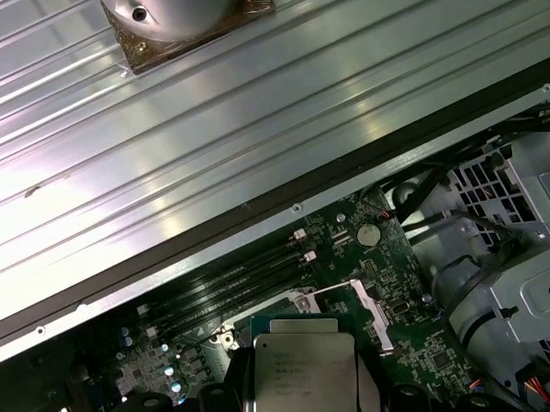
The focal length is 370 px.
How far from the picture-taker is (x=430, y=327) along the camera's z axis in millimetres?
311

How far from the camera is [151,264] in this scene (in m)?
0.175

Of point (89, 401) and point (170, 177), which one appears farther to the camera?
point (170, 177)

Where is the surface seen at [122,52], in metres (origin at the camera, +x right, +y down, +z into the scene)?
(-0.159, -0.160, 0.377)

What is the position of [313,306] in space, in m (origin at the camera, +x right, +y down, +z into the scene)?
(0.032, 0.085, 0.305)

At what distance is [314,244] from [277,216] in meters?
0.150

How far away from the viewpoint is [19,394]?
22.1 cm

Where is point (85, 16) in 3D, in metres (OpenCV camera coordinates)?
(-0.200, -0.200, 0.382)

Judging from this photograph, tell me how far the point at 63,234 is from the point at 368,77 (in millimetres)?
346

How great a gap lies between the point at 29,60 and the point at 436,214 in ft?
1.449

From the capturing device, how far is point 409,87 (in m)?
0.363

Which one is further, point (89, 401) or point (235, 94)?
point (235, 94)

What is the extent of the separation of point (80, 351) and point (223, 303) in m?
0.129

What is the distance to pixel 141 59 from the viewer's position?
364mm

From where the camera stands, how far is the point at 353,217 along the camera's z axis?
32.2 centimetres

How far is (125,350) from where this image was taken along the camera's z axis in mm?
317

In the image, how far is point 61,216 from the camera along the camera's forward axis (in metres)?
0.368

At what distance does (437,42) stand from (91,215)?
39.1cm

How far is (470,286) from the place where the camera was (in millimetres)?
251

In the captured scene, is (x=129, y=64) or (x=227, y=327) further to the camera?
(x=129, y=64)

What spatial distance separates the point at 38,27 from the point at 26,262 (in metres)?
0.249
